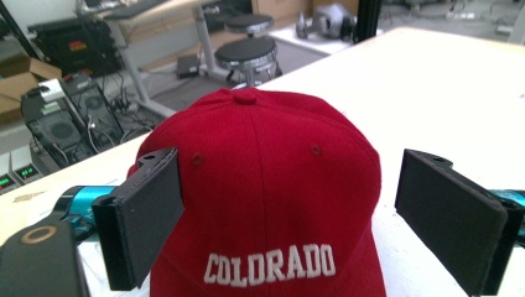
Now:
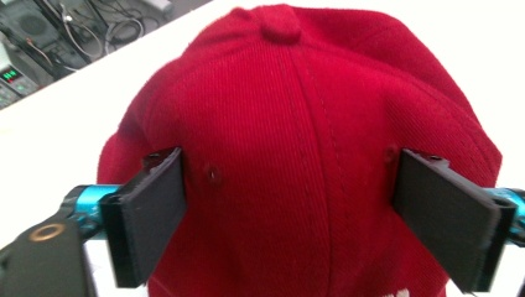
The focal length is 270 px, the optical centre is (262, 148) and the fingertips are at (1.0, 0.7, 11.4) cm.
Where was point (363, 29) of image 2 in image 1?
[301, 100]
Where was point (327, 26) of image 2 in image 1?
[280, 99]
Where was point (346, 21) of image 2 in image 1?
[290, 97]
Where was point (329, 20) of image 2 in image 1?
[280, 96]
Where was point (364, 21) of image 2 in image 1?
[301, 97]
